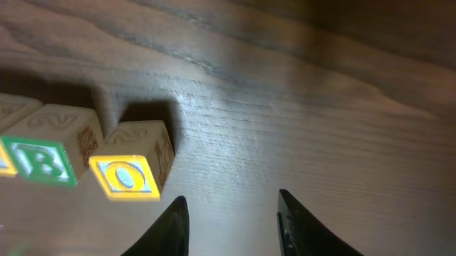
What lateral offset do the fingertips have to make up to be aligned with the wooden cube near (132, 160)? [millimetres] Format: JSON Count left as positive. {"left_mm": 43}
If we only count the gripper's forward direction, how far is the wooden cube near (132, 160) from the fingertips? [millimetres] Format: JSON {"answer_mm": 17}
